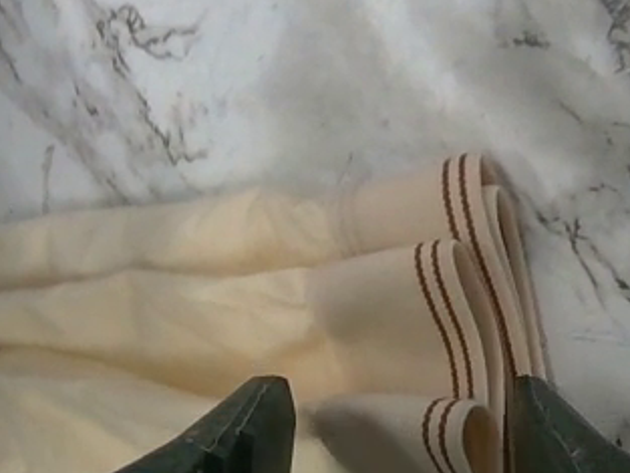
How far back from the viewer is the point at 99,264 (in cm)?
22.8

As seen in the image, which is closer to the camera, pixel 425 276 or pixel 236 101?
pixel 425 276

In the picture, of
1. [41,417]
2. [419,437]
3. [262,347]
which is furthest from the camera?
[41,417]

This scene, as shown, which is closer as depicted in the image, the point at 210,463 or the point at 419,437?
the point at 210,463

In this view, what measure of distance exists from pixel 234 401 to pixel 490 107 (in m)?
0.086

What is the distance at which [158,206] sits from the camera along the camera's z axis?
22.3 cm

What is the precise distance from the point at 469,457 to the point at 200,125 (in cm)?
11.5

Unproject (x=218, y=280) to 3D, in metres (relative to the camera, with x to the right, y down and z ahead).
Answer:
(-0.023, 0.011, 0.200)

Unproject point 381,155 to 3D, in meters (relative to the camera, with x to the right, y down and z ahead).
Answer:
(0.016, -0.019, 0.188)

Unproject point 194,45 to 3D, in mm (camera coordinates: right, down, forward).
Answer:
(-31, -50, 217)

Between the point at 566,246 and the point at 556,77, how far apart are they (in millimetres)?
36

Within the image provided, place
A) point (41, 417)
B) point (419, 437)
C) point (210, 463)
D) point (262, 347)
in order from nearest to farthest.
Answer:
point (210, 463) → point (419, 437) → point (262, 347) → point (41, 417)

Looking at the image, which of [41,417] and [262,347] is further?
[41,417]

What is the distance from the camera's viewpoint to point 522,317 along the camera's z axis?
0.543 ft

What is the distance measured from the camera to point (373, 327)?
17.1 centimetres

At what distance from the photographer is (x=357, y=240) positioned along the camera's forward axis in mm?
180

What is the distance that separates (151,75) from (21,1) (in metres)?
0.056

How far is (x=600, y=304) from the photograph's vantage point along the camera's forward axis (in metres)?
0.161

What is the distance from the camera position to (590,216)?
6.34 inches

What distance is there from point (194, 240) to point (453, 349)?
7.7cm

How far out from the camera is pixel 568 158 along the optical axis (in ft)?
0.534

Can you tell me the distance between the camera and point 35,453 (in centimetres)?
24.6

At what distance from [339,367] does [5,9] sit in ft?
0.518
